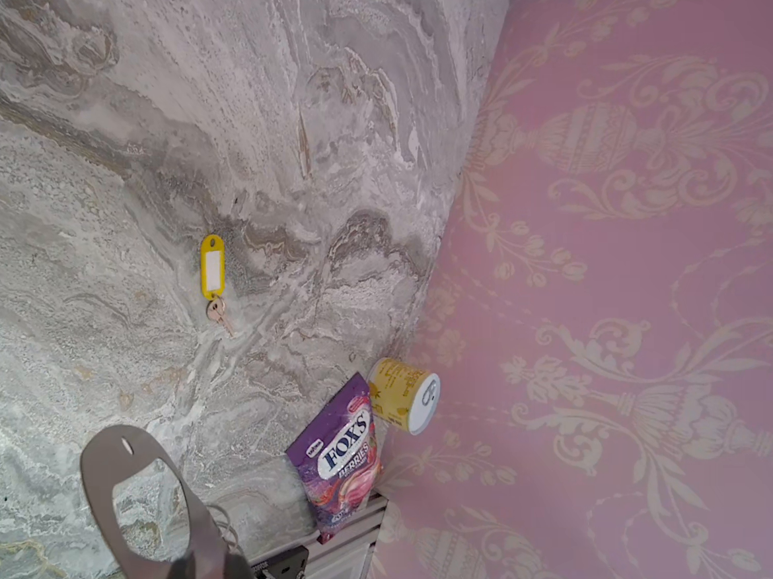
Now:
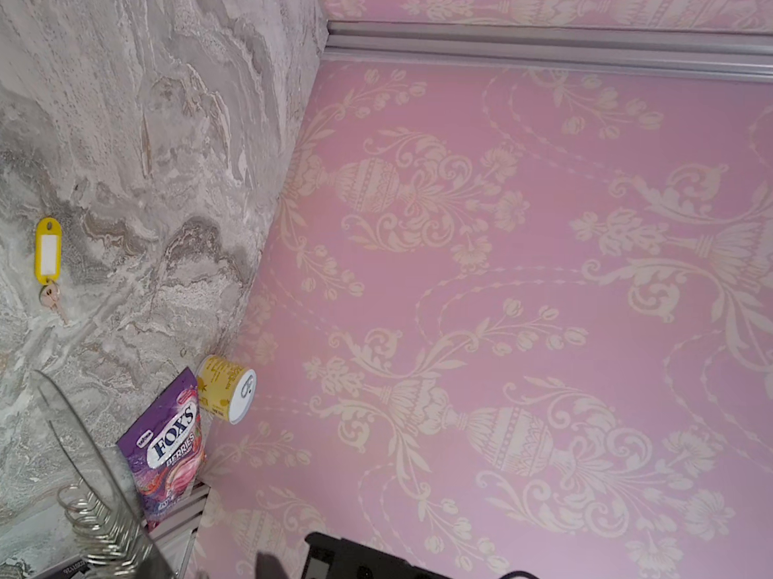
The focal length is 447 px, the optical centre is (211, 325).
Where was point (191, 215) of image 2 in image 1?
[356, 209]
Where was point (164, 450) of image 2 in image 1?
[335, 461]
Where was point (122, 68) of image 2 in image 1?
[276, 70]
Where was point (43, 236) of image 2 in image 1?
[207, 253]
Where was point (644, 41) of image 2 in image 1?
out of view
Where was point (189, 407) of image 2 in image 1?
[362, 415]
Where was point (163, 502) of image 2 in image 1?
[337, 515]
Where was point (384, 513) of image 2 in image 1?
[630, 556]
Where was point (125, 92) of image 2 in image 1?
[280, 94]
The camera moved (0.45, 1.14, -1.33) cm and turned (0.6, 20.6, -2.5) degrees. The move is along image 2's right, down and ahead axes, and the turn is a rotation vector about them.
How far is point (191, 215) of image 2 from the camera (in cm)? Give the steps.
Same point in image 1: (356, 209)
Lens distortion: small
Corrected for the turn = (356, 209) rotated by (-0.6, -20.6, 2.5) degrees = (195, 222)
Shift in y = 222 - 215 = 7 px, too small to triangulate
Depth ≈ 49.7 cm
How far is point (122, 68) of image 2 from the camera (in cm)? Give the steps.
Same point in image 1: (276, 70)
Lens distortion: small, but non-square pixels can throw off triangulation
Depth ≈ 35.7 cm
